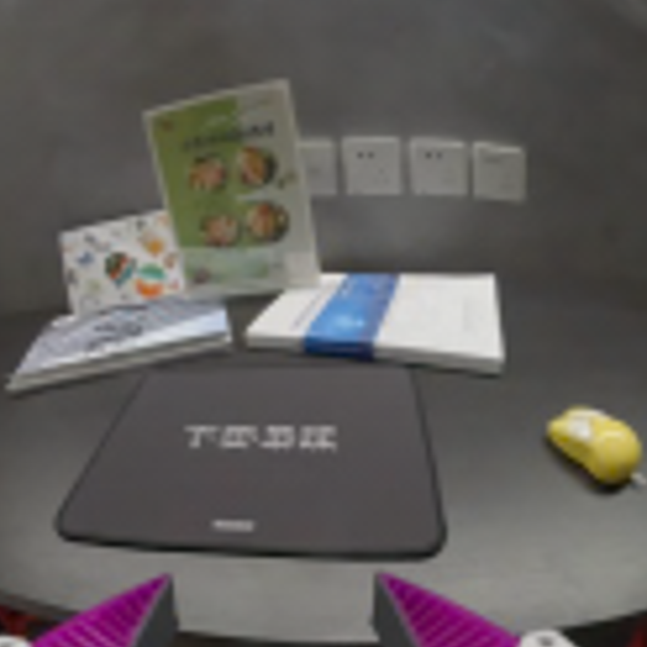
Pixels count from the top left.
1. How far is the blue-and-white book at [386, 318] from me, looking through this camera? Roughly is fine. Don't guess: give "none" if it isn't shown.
Around 56 cm.
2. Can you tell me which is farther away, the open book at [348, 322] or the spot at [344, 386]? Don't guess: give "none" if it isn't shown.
none
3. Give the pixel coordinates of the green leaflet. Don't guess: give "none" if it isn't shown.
[223, 165]
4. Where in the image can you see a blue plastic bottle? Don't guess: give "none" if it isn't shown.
none
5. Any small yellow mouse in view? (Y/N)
Y
